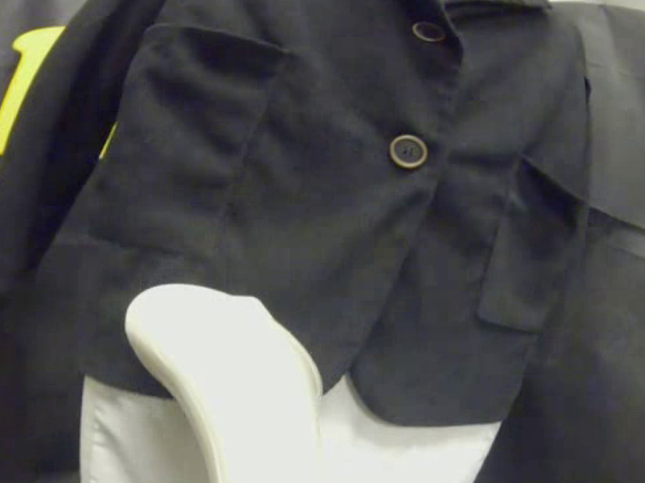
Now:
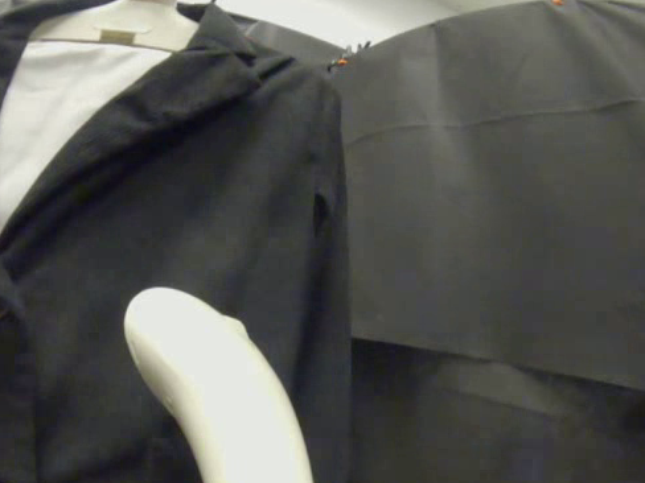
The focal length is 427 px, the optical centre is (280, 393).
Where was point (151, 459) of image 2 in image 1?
[516, 178]
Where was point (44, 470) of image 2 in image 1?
[446, 154]
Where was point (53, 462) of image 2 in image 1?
[454, 151]
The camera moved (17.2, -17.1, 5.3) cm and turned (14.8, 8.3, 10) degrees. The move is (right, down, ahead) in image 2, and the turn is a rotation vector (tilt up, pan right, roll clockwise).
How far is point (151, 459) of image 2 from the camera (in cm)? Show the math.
In image 1: (516, 178)
Lens distortion: too large to triangulate
Estimated depth ~ 22.8 cm
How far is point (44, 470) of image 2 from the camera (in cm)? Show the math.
In image 1: (446, 154)
Lens distortion: too large to triangulate
Estimated depth ~ 20.4 cm
